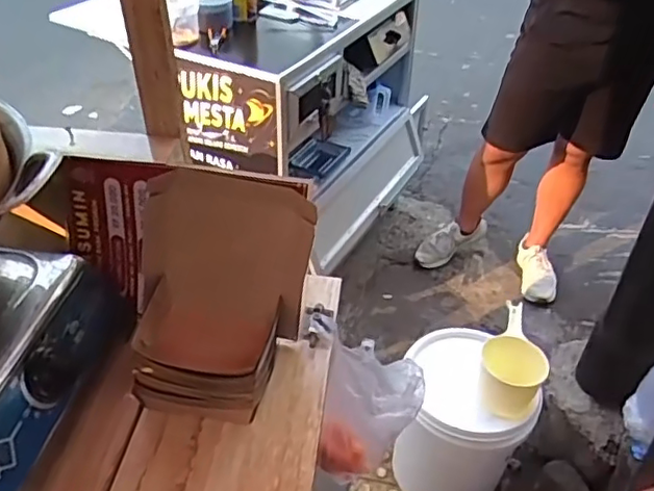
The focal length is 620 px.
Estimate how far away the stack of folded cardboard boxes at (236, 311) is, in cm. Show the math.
Edges: (236, 178), (198, 414)
Physical size ≈ 24.7 cm
Size in pixels = √((236 - 198)² + (414 - 178)²) = 239 px
Depth = focal length · physical size / size in pixels = 620 · 24.7 / 239 = 64.1 cm
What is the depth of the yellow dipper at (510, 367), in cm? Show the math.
Edges: (522, 304), (481, 396)
Physical size ≈ 21.7 cm
Size in pixels = √((522 - 481)² + (396 - 304)²) = 101 px
Depth = focal length · physical size / size in pixels = 620 · 21.7 / 101 = 133.2 cm
